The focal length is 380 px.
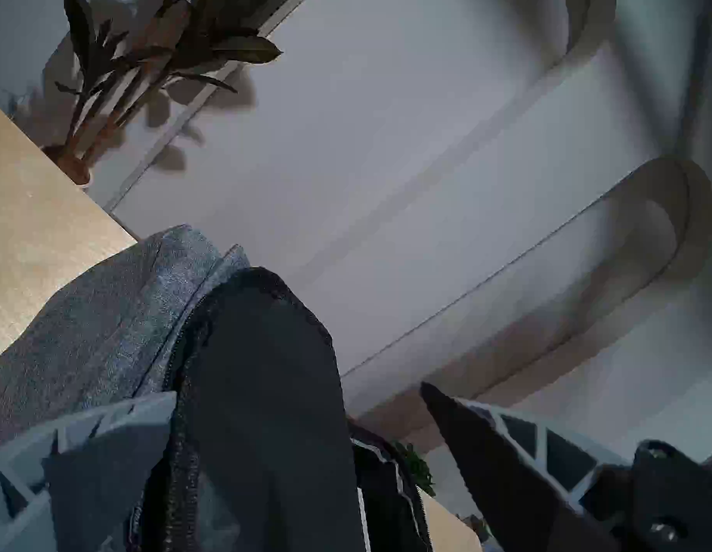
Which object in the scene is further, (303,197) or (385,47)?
(303,197)

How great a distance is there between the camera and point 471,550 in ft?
2.130

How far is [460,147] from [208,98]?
1007 millimetres

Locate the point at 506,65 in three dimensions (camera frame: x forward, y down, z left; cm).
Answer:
(143.8, -81.7, -59.2)

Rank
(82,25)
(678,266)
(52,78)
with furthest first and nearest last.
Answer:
(678,266) → (52,78) → (82,25)

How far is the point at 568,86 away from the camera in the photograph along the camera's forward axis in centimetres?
132.0

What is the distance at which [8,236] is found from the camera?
273 mm

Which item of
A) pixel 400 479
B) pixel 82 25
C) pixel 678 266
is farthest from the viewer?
pixel 678 266

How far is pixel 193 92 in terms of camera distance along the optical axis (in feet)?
3.986

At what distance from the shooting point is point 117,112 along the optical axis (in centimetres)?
112.9

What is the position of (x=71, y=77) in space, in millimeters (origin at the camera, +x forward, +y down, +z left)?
(1132, -724, 998)

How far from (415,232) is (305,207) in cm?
48.2

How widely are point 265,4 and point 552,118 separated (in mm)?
1067

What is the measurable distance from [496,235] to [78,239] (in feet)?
4.910

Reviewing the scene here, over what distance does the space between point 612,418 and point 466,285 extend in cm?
144.4

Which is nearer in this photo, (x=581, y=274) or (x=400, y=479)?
(x=400, y=479)

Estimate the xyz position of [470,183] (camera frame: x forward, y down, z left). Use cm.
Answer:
(145.7, -35.3, -43.9)

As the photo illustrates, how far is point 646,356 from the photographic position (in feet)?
6.436

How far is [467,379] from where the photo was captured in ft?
7.049

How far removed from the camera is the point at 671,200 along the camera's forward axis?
5.781 ft

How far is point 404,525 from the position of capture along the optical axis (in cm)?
32.8

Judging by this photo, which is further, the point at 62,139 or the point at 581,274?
the point at 581,274

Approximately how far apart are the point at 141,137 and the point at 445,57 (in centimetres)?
116.4
